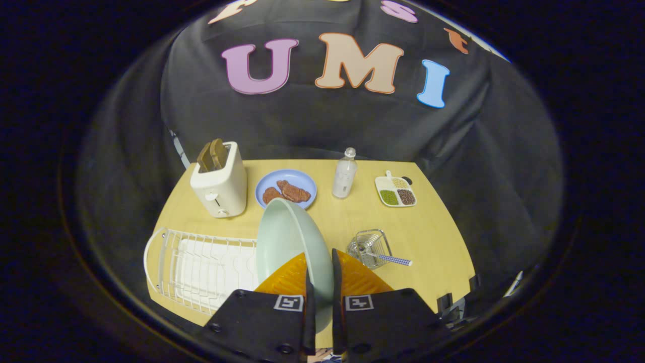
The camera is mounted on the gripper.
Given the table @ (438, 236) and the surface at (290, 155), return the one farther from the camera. the surface at (290, 155)
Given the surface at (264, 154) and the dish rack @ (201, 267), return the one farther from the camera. the surface at (264, 154)
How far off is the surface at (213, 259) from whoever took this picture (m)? 0.336 metres
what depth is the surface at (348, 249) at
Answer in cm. 41.0 centimetres
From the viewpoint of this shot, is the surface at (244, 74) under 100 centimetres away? yes
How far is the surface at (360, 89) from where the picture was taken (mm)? 562 millimetres
